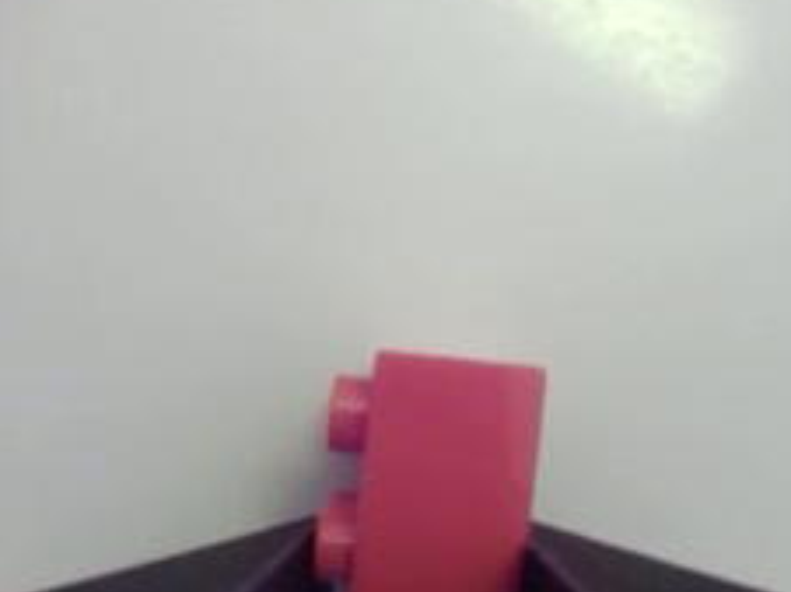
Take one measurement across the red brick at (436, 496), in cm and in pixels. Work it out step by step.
Actual span ≈ 2.3 cm
Opposite edges: (344, 487), (528, 506)
Apparent span = √((528 − 344)² + (506 − 487)²) = 185 px
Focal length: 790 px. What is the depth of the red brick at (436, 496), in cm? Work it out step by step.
Depth = focal length × actual span ÷ apparent span = 790 × 2.3 ÷ 185 = 9.8 cm
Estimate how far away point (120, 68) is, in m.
0.12
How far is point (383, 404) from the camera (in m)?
0.10
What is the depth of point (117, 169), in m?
0.12
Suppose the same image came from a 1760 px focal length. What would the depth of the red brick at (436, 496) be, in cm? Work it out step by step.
Depth = focal length × actual span ÷ apparent span = 1760 × 2.3 ÷ 185 = 21.9 cm
